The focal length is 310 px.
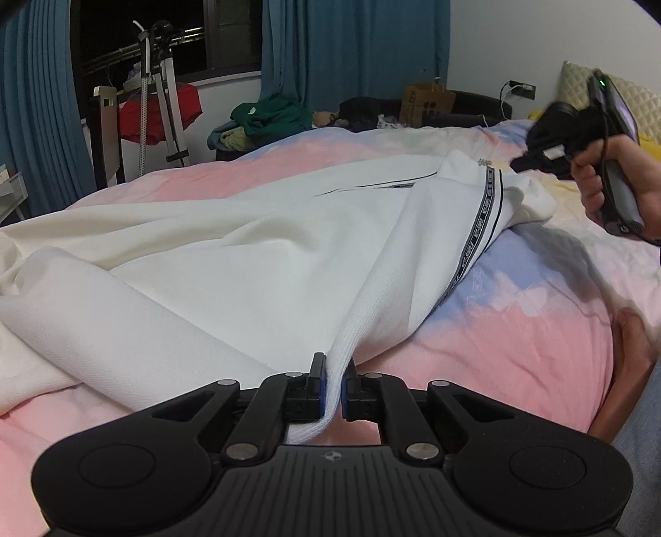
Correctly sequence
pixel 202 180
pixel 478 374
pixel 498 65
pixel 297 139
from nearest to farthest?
pixel 478 374 < pixel 202 180 < pixel 297 139 < pixel 498 65

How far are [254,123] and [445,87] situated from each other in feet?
5.344

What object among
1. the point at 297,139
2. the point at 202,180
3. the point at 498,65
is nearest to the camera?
the point at 202,180

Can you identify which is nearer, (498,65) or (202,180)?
(202,180)

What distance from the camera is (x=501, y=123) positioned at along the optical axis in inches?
42.14

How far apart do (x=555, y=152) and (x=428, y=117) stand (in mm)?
1225

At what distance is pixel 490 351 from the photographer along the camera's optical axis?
0.749 feet

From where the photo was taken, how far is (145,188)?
48.8 cm

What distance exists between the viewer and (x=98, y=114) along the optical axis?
67.4 centimetres

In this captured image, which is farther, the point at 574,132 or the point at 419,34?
the point at 419,34

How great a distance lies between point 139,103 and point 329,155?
1069mm

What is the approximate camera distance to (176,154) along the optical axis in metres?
1.068

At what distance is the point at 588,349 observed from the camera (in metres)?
0.219

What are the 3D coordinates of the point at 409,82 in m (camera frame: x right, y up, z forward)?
(0.565, 1.499, 1.854)

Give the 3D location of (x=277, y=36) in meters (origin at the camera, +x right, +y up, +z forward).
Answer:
(-0.304, 1.408, 1.297)

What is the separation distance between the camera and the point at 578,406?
182 mm

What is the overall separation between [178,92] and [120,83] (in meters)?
1.237

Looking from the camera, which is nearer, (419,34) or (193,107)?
(193,107)

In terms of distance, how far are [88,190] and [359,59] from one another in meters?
1.834

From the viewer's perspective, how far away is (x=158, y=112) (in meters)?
1.050

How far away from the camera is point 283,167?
57.0 centimetres

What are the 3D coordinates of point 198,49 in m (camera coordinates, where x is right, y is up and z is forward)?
(-0.854, 1.523, 1.405)

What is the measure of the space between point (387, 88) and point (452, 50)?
2.299 ft
